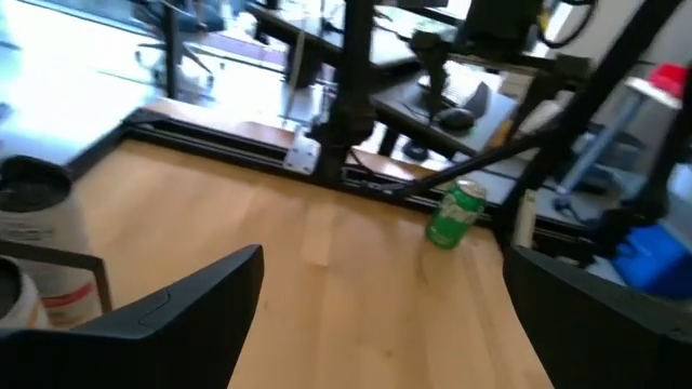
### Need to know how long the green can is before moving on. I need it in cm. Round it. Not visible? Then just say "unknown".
Somewhere around 13 centimeters.

